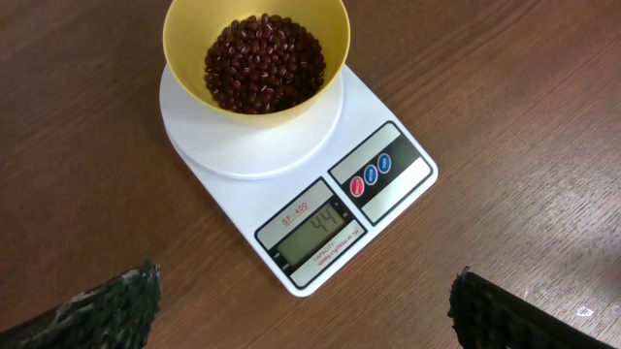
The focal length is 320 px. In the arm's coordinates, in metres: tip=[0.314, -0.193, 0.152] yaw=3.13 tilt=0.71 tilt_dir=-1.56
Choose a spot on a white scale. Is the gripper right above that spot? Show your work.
White scale: at (320, 184)
Spot straight below the gripper: (312, 268)
Gap right in the image ≈ 0.005 m
Gap up in the image ≈ 0.062 m
Image right, in the arm's axes = (cos(yaw), sin(yaw)) = (cos(3.13), sin(3.13)) = (-1.000, 0.012)
Image up, in the arm's axes = (-sin(yaw), cos(yaw)) = (-0.012, -1.000)
Move = gap right × image right + gap up × image up = 0.005 × (-1.000, 0.012) + 0.062 × (-0.012, -1.000) = (-0.006, -0.062) m
Target = tip + move = (0.314, -0.193) + (-0.006, -0.062) = (0.308, -0.255) m
Length of the move = √((-0.006)² + (-0.062)²) = 0.062 m
Lined up (within 0.02 m)? 0.062 ≥ 0.02, so no
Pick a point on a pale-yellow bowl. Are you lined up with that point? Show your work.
Pale-yellow bowl: at (256, 58)
Spot straight below the gripper: (312, 268)
Gap right in the image ≈ -0.043 m
Gap up in the image ≈ 0.150 m
Image right, in the arm's axes = (cos(yaw), sin(yaw)) = (cos(3.13), sin(3.13)) = (-1.000, 0.012)
Image up, in the arm's axes = (-sin(yaw), cos(yaw)) = (-0.012, -1.000)
Move = gap right × image right + gap up × image up = -0.043 × (-1.000, 0.012) + 0.150 × (-0.012, -1.000) = (0.041, -0.151) m
Target = tip + move = (0.314, -0.193) + (0.041, -0.151) = (0.355, -0.344) m
Length of the move = √(0.041² + (-0.151)²) = 0.156 m
Lined up (within 0.02 m)? 0.156 ≥ 0.02, so no
